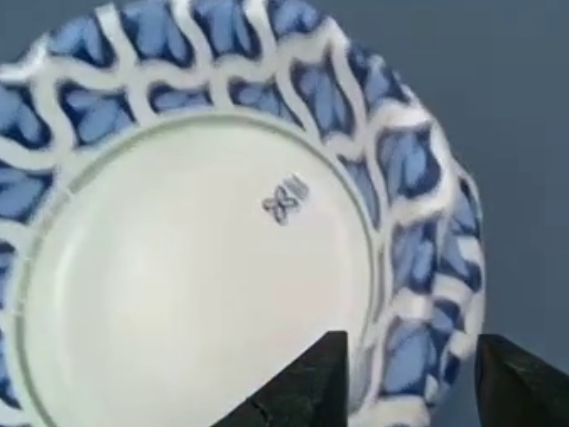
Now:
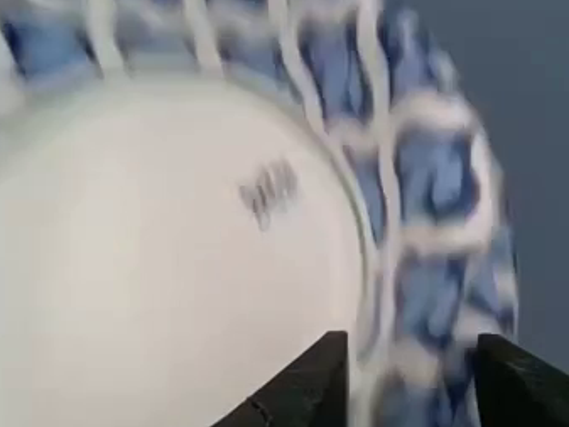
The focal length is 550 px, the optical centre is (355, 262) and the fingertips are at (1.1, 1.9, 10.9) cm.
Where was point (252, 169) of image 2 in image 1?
[270, 187]
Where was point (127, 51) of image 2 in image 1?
[160, 111]
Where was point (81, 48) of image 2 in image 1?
[126, 115]
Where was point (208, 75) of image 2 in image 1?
[225, 117]
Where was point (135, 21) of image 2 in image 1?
[163, 87]
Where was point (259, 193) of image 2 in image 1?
[277, 203]
